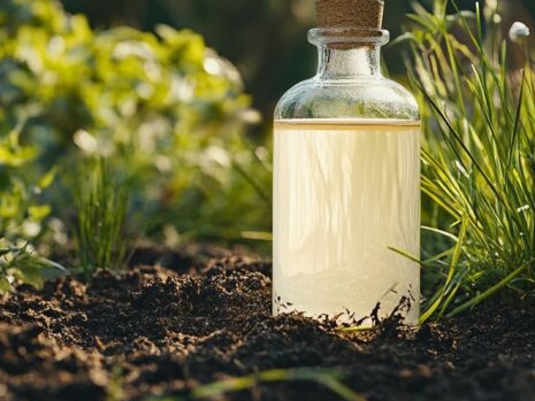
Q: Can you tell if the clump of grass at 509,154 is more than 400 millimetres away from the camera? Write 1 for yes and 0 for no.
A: 1
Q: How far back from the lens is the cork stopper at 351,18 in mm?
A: approx. 755 millimetres
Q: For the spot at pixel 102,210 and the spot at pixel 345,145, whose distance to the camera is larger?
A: the spot at pixel 102,210
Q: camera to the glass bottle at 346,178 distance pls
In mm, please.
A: approx. 742 millimetres
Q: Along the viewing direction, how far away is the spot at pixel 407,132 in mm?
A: approx. 753 millimetres
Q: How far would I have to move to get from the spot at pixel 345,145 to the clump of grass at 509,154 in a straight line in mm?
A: approx. 109 millimetres
